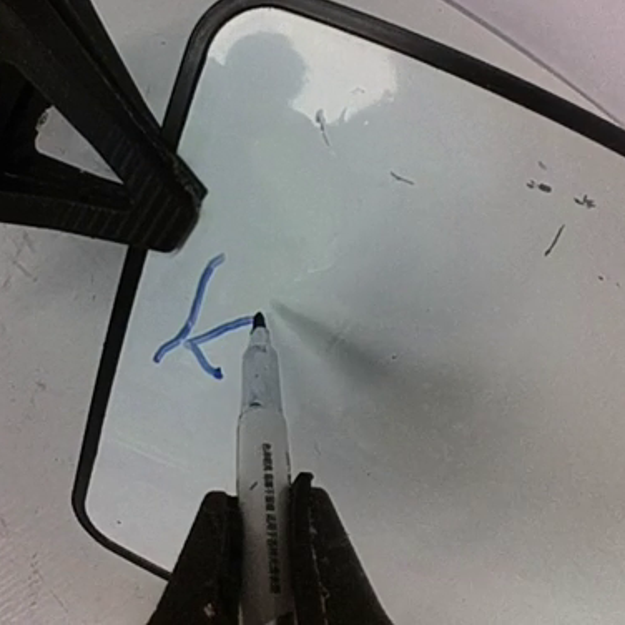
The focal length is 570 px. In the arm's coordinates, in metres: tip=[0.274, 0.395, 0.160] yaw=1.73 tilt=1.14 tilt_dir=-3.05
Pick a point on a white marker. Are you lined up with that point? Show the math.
White marker: at (261, 444)
Going straight down, the gripper lands at: (274, 517)
Error right in the picture ≈ -0.003 m
Error up in the picture ≈ 0.013 m
Picture right, in the arm's axes = (cos(yaw), sin(yaw)) = (cos(1.73), sin(1.73)) = (-0.159, 0.987)
Picture up, in the arm's axes = (-sin(yaw), cos(yaw)) = (-0.987, -0.159)
Move = error right * picture right + error up * picture up = -0.003 * (-0.159, 0.987) + 0.013 * (-0.987, -0.159) = (-0.012, -0.005) m
New position = tip + move = (0.274, 0.395) + (-0.012, -0.005) = (0.262, 0.390) m
Length of the move = sqrt((-0.012)^2 + (-0.005)^2) = 0.013 m
Lined up (within 0.02 m)? 0.013 < 0.02, so yes
